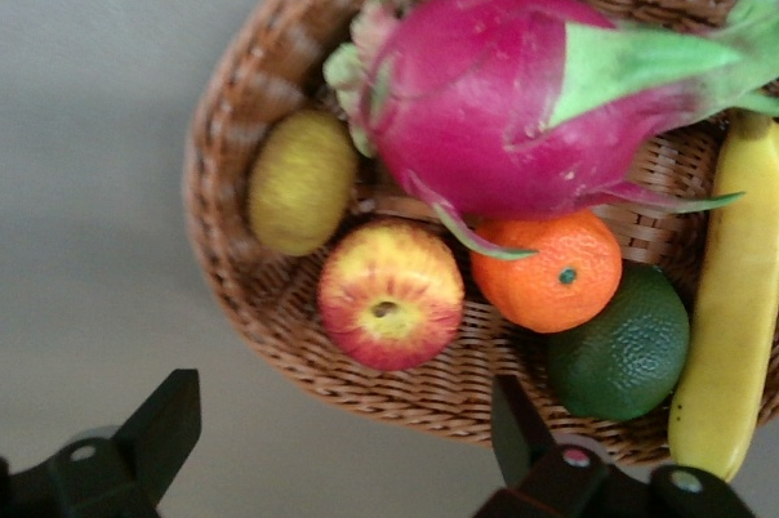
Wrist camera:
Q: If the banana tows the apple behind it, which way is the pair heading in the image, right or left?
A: Right
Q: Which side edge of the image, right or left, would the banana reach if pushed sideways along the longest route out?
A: Left
